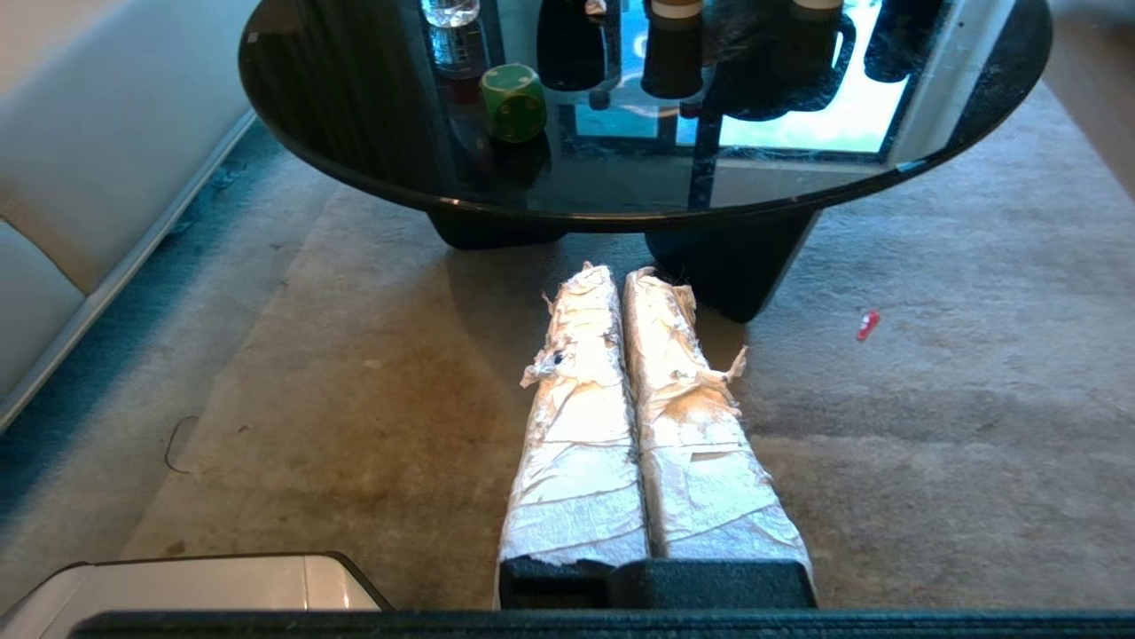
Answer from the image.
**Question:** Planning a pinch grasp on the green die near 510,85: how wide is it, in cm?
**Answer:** 5.1 centimetres

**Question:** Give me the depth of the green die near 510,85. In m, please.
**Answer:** 0.479 metres

